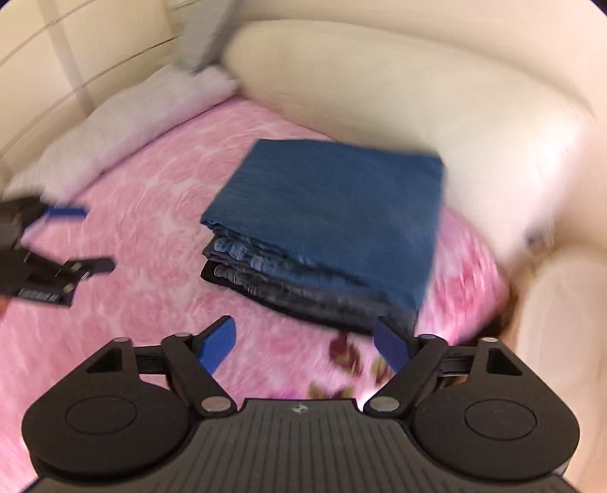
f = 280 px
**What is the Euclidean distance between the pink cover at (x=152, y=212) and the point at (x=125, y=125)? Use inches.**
Roughly 17.4 inches in a straight line.

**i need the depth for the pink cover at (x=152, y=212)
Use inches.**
Maybe 22.9 inches.

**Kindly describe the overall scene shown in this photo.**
A neat pile of folded blue and dark fabric rests on a pink patterned surface, with pale, cushioned forms around it. A black gripper with two blue-tipped fingers extends from the bottom of the view towards the pile. Part of a similar black device with a blue tip is visible at the left edge.

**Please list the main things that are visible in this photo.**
The photo shows a stack of folded dark fabric, a pink patterned cover, pale cushions, a black gripper with blue fingertips, and part of another black device at the left edge.

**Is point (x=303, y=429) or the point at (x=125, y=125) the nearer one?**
Point (x=303, y=429) is nearer the lens.

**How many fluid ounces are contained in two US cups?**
Two US cups contain 16 US fluid ounces.

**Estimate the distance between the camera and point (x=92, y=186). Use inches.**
It's 29.1 inches away.

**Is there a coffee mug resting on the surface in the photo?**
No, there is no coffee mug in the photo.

